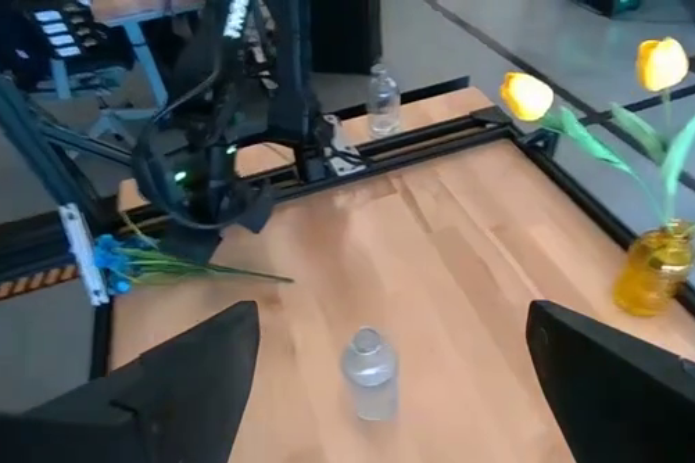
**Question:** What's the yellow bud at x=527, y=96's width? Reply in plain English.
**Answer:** The breadth of the yellow bud at x=527, y=96 is about 1.8 inches.

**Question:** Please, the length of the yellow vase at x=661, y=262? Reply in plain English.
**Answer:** Measured along its longest side, the yellow vase at x=661, y=262 is about 5.0 inches.

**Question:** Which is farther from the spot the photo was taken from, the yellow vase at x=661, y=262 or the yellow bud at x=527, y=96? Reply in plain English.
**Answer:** Of the two, the yellow vase at x=661, y=262 and the yellow bud at x=527, y=96, the farther is the yellow vase.

